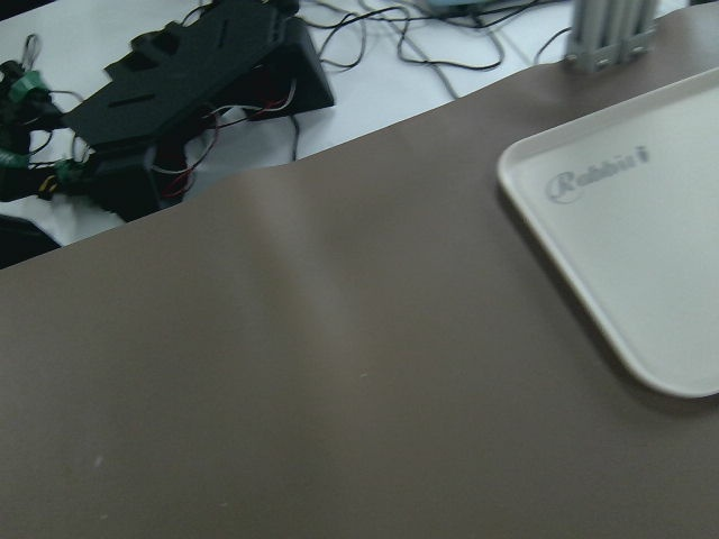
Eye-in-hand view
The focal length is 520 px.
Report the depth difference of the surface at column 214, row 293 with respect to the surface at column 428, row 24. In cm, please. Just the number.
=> -21.2
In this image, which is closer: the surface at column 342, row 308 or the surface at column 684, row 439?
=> surface at column 684, row 439
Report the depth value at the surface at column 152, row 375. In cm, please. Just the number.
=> 38.4
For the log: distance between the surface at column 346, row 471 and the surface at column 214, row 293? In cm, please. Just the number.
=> 16.6
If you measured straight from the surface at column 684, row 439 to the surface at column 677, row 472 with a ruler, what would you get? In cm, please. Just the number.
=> 1.9
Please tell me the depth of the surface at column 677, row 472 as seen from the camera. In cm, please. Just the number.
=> 29.3
